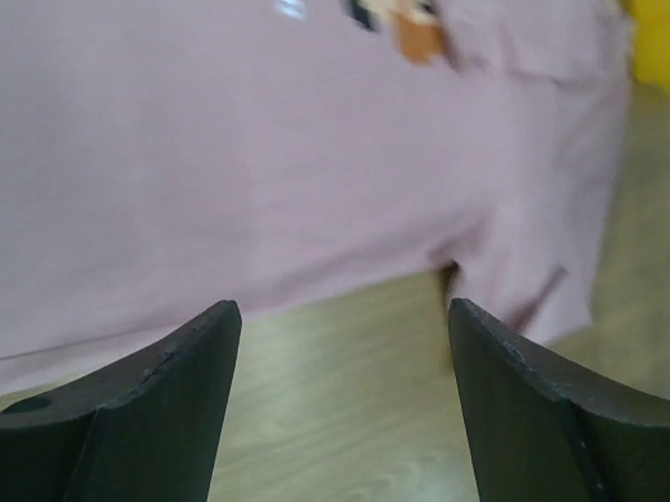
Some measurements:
[request] Pixel [390, 438] vs pixel [571, 113]: is the first one farther from the camera?
A. Yes
B. No
[reply] B.
[request] Depth reading at pixel [578, 18]?
A. 85.4 cm
B. 175.0 cm
C. 20.3 cm
D. 41.6 cm
[reply] D.
[request] How far off is pixel [536, 478] from whoever took this picture?
A. 4.6 cm
B. 1.4 cm
C. 8.3 cm
D. 2.6 cm
[reply] C.
[request] Distance from camera: which is greater, pixel [369, 123] or pixel [185, 14]?
A. pixel [369, 123]
B. pixel [185, 14]
[reply] A.
[request] Tell me how far into the scene pixel [498, 380] sits, measured from the camera.
A. 6.6 cm
B. 10.3 cm
[reply] B.
